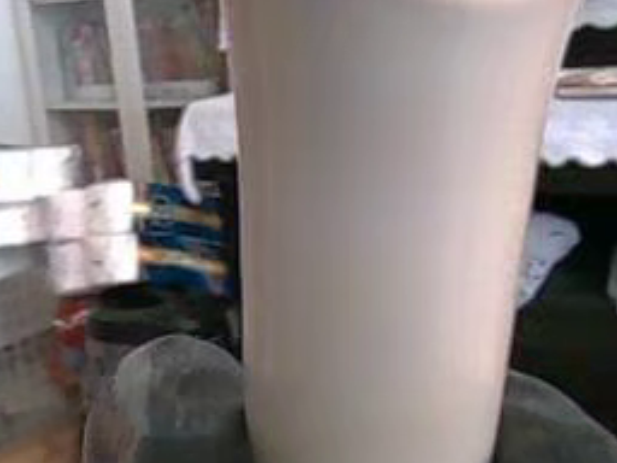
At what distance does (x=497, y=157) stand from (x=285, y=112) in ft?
0.048

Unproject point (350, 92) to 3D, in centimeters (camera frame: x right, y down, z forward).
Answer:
(0.3, -0.9, 6.4)

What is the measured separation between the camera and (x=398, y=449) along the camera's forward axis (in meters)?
0.072

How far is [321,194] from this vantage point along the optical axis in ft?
0.219

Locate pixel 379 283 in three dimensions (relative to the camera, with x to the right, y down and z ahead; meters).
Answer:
(0.005, 0.004, 0.068)

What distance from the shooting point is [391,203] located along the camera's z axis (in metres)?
0.066

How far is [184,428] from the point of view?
0.080 m

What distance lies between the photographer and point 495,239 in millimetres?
70

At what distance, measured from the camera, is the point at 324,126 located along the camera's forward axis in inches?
2.56

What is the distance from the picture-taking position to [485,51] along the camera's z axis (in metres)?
0.064

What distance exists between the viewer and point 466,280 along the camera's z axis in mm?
69

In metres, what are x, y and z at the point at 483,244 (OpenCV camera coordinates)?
(0.012, 0.001, 0.069)

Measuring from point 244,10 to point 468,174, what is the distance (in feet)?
0.060

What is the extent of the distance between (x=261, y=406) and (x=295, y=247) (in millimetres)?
14

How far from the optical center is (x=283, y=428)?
0.074 meters
